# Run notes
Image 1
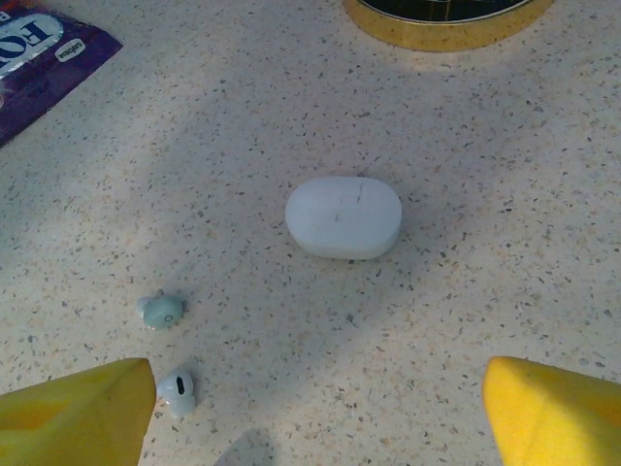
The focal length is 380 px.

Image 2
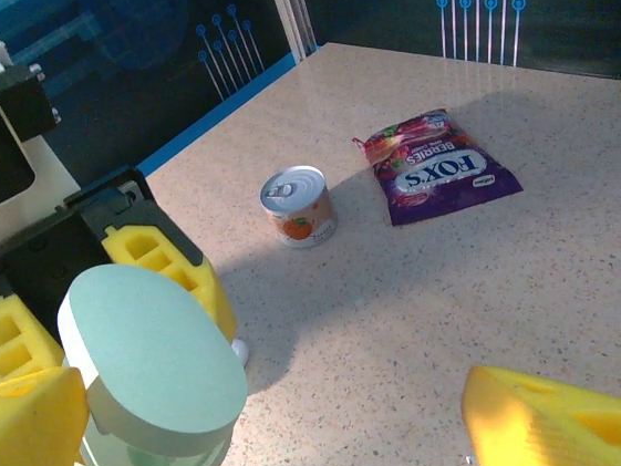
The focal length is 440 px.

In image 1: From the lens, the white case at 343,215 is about 0.188 m away.
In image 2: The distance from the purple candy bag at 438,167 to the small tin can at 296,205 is 0.160 m.
